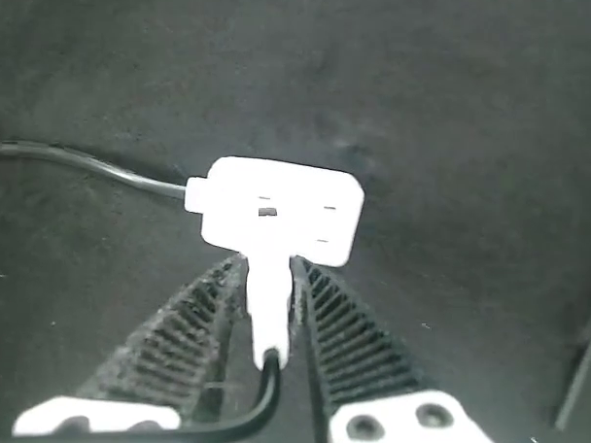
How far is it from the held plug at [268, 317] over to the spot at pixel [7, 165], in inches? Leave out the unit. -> 4.5
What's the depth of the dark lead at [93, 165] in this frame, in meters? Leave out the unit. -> 0.159
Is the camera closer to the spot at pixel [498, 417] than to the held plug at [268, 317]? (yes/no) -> no
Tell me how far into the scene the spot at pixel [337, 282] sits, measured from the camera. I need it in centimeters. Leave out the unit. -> 11.6
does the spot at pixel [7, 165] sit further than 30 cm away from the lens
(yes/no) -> no
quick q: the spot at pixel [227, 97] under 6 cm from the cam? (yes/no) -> no
